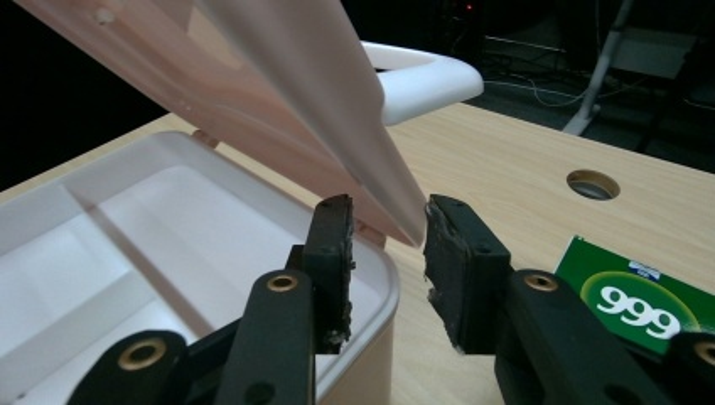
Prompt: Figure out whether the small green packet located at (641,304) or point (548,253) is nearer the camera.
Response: small green packet located at (641,304)

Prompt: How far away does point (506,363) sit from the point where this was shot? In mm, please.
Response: 72

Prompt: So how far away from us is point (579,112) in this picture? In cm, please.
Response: 154.1

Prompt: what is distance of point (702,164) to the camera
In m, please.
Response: 1.337

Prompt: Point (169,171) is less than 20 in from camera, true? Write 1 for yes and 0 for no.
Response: 1

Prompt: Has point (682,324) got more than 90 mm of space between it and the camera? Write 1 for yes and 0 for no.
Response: 1

